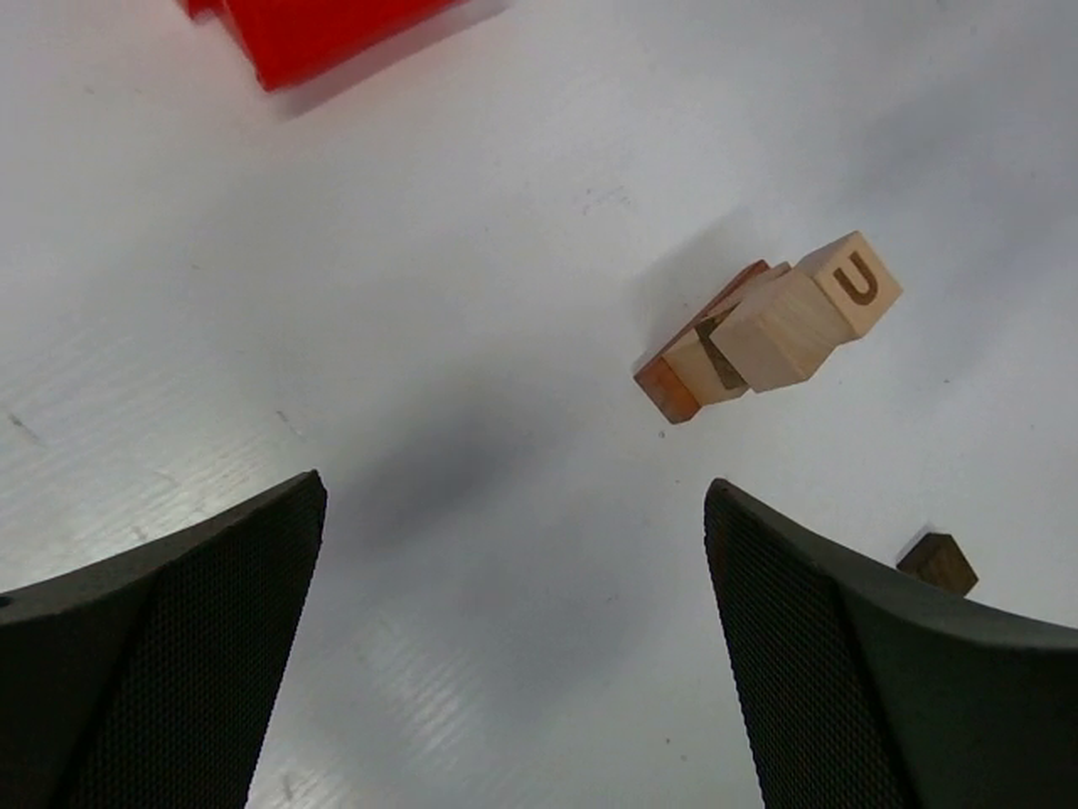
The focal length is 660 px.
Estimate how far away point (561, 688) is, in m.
0.275
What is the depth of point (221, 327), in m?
0.252
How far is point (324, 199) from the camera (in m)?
0.272
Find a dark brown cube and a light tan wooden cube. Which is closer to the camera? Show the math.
Dark brown cube: pixel (937, 563), depth ≈ 33.0 cm
Light tan wooden cube: pixel (844, 268), depth ≈ 23.8 cm
Depths: 23.8 < 33.0
Closer to the camera: light tan wooden cube
